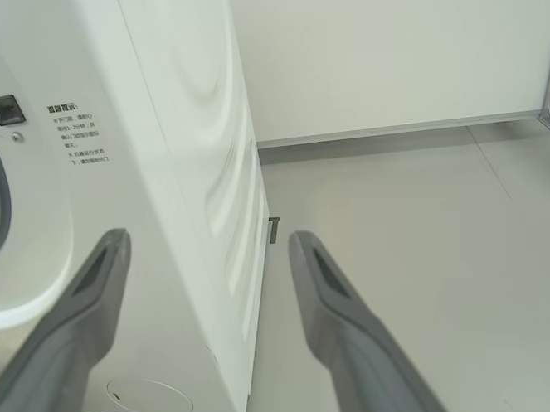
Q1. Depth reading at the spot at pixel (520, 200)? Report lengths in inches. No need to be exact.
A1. 32

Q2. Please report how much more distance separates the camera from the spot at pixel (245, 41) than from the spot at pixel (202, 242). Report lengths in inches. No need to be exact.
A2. 16

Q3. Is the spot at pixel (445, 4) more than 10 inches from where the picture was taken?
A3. Yes.

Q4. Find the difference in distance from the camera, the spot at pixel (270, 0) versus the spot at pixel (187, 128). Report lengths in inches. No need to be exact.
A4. 15

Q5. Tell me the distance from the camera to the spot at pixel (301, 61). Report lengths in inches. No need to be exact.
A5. 32

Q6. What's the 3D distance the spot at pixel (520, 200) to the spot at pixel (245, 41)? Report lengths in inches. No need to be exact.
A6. 22

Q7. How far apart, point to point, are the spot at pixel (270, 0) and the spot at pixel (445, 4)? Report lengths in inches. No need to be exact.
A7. 12

